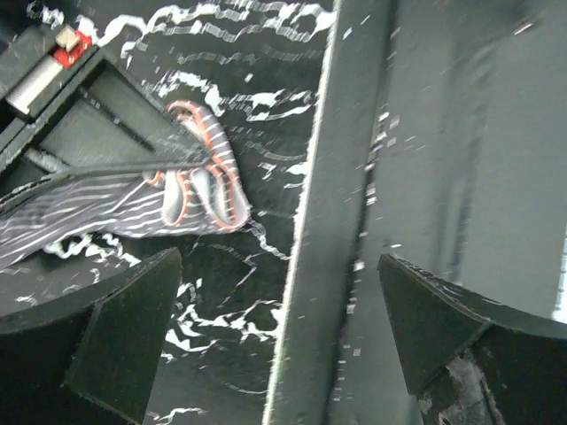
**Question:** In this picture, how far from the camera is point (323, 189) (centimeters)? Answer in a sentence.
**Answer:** In camera coordinates, point (323, 189) has a depth of 23.5 cm.

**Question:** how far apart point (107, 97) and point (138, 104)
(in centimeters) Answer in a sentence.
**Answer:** A straight line from point (107, 97) to point (138, 104) would be 1.5 cm long.

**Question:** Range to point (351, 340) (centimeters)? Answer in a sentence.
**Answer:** Seen from the camera, point (351, 340) lies at a depth of 22.3 cm.

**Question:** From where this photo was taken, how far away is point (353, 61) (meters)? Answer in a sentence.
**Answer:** From the viewpoint of this photo, point (353, 61) is 0.235 m away.

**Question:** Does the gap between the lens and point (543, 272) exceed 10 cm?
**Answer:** yes

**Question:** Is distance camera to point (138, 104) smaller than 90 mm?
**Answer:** no

